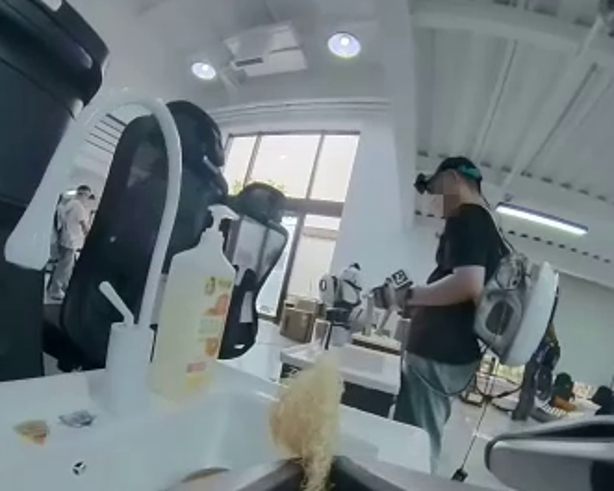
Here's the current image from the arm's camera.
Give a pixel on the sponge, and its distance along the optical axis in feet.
column 310, row 428, 0.3 ft
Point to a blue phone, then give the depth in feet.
Not in this picture
